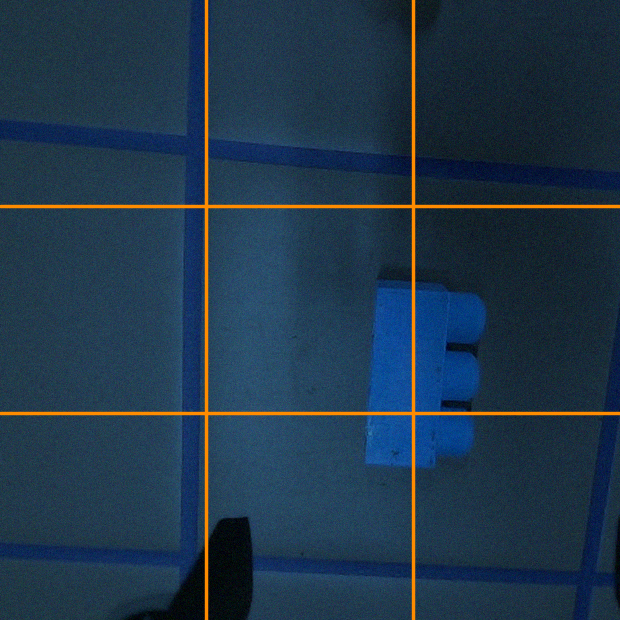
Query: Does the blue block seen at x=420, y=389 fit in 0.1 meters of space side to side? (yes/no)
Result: Yes
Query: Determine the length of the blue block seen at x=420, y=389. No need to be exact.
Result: Approximately 0.10 meters
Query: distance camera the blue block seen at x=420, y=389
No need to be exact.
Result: Approximately 0.31 meters
